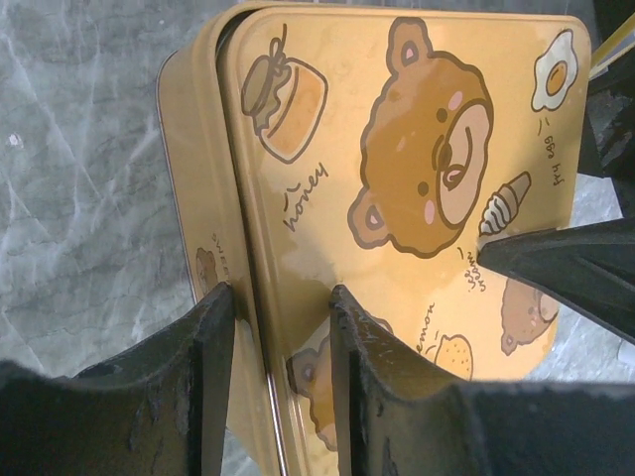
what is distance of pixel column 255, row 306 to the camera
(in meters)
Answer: 0.138
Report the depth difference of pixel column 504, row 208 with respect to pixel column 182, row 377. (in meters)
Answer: 0.124
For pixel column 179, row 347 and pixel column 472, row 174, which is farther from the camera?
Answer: pixel column 472, row 174
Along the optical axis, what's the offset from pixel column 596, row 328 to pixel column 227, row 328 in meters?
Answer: -0.295
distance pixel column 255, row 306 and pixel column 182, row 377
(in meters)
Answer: 0.062
